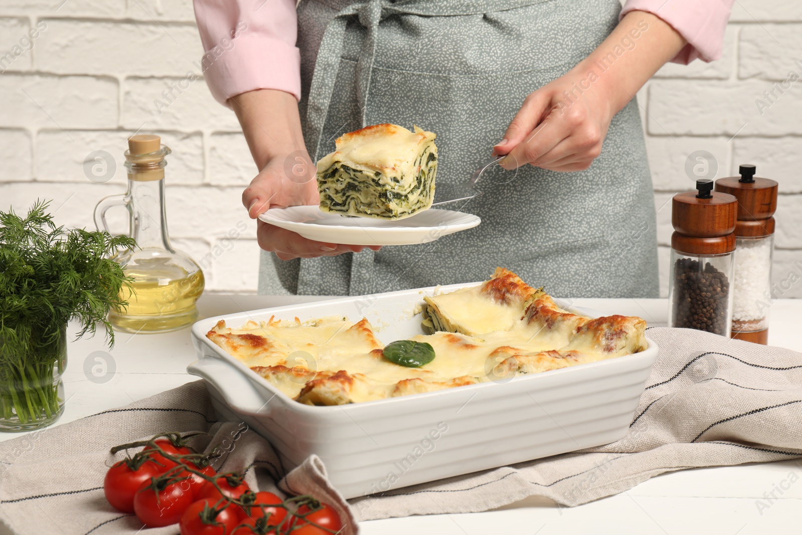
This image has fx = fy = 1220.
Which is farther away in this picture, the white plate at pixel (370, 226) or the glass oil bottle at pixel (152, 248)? glass oil bottle
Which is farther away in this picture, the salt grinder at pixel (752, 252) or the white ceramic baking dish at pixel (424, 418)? salt grinder
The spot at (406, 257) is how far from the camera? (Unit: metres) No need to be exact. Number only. 1.29
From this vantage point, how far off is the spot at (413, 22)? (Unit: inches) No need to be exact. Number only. 49
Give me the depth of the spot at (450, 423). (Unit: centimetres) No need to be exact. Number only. 86
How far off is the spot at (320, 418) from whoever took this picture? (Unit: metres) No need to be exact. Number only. 0.82
